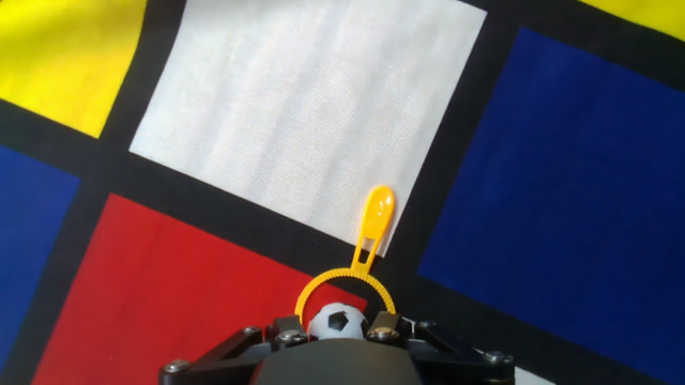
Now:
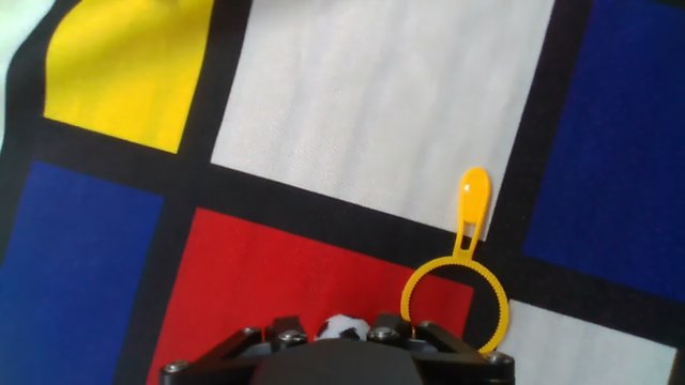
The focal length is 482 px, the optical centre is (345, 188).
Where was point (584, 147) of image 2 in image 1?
[488, 177]
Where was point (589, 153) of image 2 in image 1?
[491, 184]
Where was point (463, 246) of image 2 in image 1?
[361, 260]
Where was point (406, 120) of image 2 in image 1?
[322, 132]
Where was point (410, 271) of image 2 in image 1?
[308, 278]
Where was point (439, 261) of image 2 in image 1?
[336, 272]
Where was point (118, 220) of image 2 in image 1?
[34, 197]
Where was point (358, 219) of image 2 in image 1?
[265, 222]
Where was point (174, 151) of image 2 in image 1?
[97, 136]
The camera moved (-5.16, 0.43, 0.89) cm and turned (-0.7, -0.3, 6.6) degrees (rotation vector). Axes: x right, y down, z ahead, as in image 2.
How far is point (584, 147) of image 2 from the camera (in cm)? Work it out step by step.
Same point in image 1: (488, 177)
Lens distortion: small
With the camera's turn undone = (488, 177) rotated by (0.7, 0.3, -6.6) degrees = (488, 155)
Shift in x = 488 - 584 = -96 px
Pixels from centre = 488 - 345 = 143 px
Depth = (focal length · move right - pixels from centre · move ahead) / shift = (482 · (-5.16) - 143 · 0.89) / (-96) = (-2487.12 - 127.27) / (-96) = -2614.39 / (-96) = 27.2 cm
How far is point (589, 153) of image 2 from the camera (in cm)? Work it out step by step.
Same point in image 1: (491, 184)
Lens distortion: small
With the camera's turn undone = (491, 184) rotated by (0.7, 0.3, -6.6) degrees = (492, 161)
Shift in x = 492 - 589 = -97 px
Pixels from centre = 492 - 345 = 147 px
Depth = (focal length · move right - pixels from centre · move ahead) / shift = (482 · (-5.16) - 147 · 0.89) / (-97) = (-2487.12 - 130.83) / (-97) = -2617.95 / (-97) = 27.0 cm
